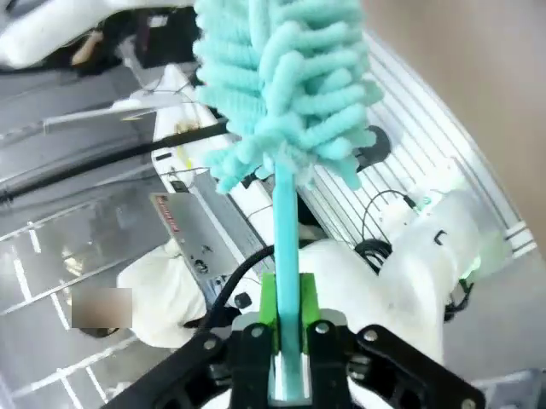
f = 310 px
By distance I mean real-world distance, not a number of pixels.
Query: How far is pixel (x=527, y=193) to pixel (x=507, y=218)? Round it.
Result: 17 cm
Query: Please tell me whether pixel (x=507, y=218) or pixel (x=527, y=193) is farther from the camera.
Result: Pixel (x=507, y=218)
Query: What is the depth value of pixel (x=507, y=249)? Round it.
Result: 45 cm
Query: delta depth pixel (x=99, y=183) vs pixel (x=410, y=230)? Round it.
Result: 235 cm
